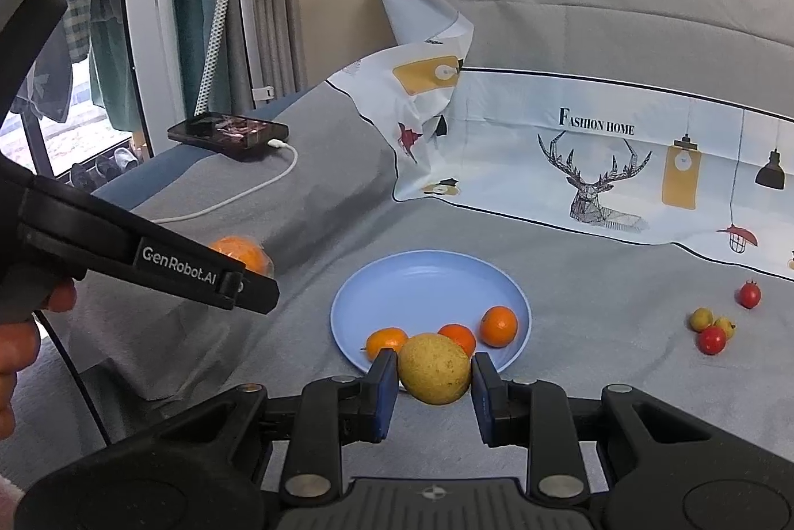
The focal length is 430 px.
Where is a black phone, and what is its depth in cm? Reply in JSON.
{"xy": [233, 136], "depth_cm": 43.0}
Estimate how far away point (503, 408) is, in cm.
9.9
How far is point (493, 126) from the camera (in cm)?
71.5
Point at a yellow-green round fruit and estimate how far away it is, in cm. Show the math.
Pixel: (435, 373)
Opposite edges: (434, 333), (434, 404)
Size in the image = 404 - 333 = 71 px
Actual size ~ 2.3 cm
Depth = focal length * actual size / size in the image = 430 * 2.3 / 71 = 13.9 cm
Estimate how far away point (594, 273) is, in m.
0.506
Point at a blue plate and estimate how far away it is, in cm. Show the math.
Pixel: (416, 292)
Opposite edges: (331, 311), (529, 310)
Size in the image = sqrt((529 - 331)**2 + (311 - 310)**2) = 198 px
Actual size ~ 19.9 cm
Depth = focal length * actual size / size in the image = 430 * 19.9 / 198 = 43.2 cm
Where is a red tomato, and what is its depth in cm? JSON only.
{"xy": [710, 341], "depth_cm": 38.4}
